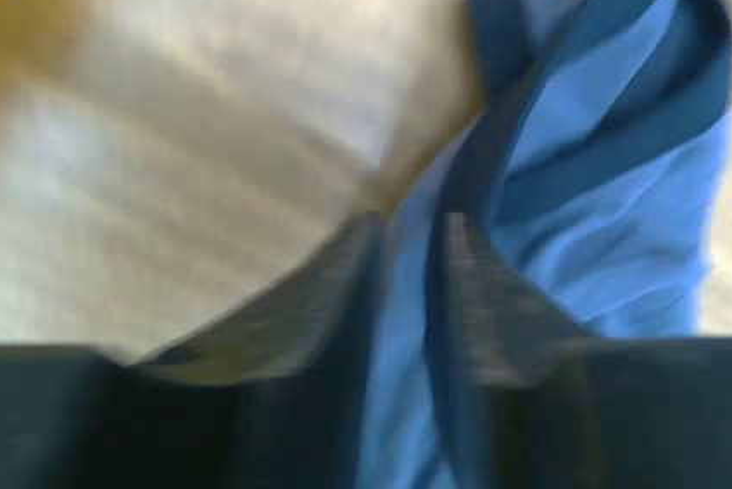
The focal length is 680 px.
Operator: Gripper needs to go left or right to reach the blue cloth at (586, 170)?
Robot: Right
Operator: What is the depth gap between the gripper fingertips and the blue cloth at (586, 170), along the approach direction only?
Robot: 1.3 in
